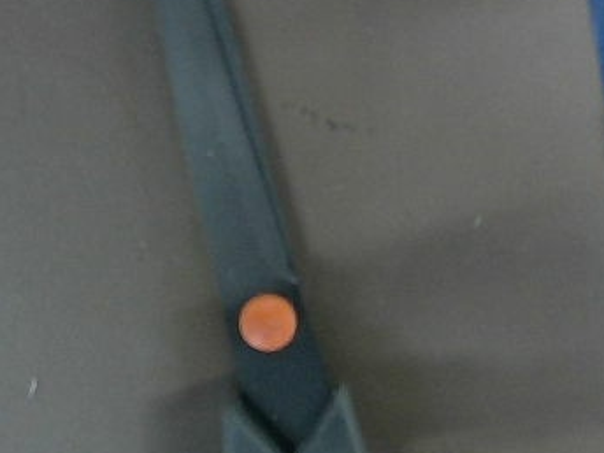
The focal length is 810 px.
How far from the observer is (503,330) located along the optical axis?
151 mm

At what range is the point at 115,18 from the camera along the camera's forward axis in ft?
0.46

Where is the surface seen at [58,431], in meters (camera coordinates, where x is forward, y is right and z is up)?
(0.151, -0.046, -0.039)

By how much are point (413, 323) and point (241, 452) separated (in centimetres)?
3.9

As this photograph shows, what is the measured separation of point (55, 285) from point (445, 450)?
0.08 metres

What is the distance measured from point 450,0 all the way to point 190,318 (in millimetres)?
73

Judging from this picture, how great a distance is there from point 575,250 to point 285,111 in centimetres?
5.8

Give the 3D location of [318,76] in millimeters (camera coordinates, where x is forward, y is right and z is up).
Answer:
(144, 3, 26)

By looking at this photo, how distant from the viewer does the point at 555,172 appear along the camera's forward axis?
14.7 centimetres

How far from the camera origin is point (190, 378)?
0.15 m

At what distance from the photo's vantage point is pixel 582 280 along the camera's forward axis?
0.15 meters

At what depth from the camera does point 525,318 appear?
15.1 centimetres

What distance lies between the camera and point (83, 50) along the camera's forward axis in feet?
0.47

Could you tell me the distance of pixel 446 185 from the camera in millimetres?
147

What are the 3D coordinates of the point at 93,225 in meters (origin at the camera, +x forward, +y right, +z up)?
(0.146, -0.038, 0.000)

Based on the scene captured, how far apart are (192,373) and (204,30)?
6.2 centimetres

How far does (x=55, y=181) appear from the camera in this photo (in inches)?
5.70

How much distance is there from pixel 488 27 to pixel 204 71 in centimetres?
5.0
